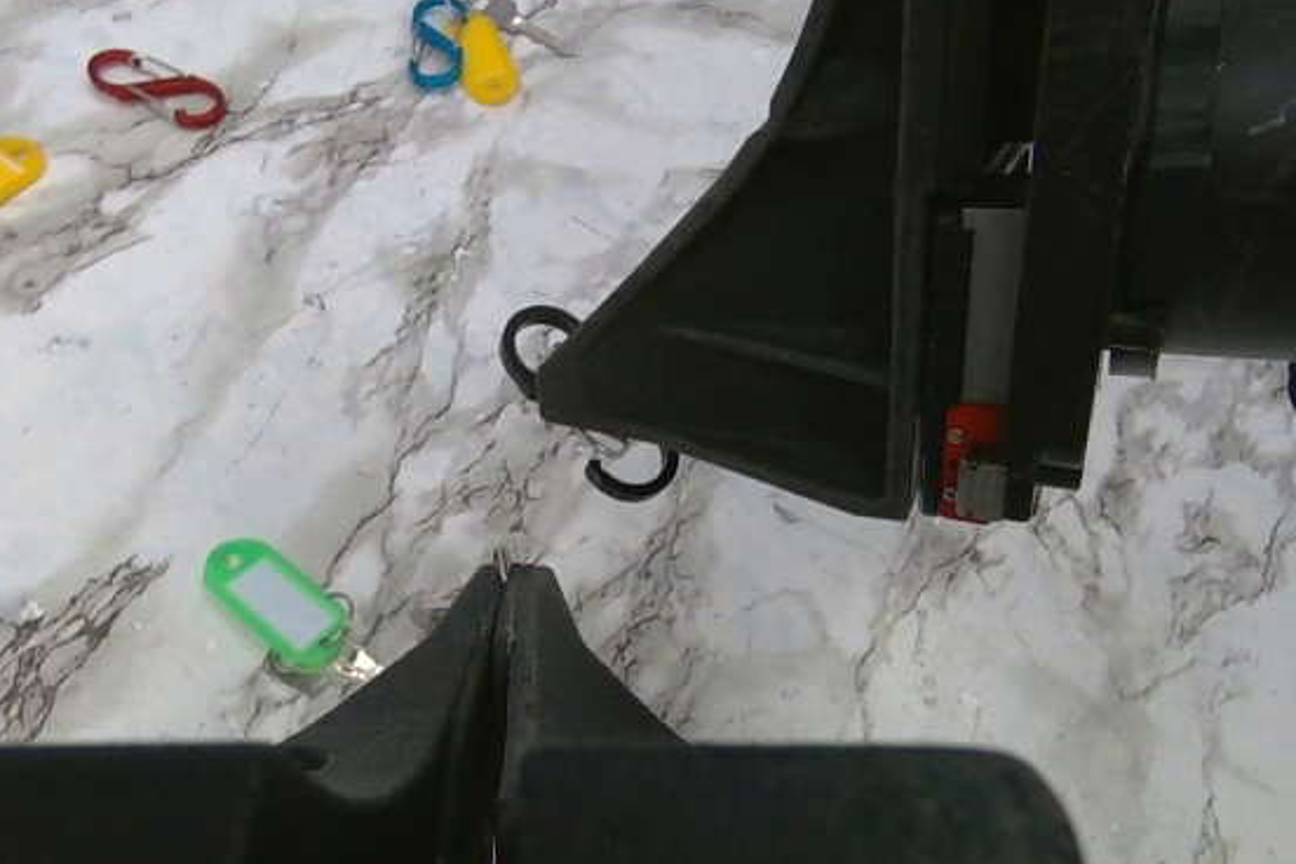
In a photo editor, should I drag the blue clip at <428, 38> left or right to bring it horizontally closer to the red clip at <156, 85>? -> Left.
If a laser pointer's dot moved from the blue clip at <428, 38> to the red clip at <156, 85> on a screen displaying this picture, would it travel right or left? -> Left.
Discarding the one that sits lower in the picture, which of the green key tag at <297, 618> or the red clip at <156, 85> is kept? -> The red clip.
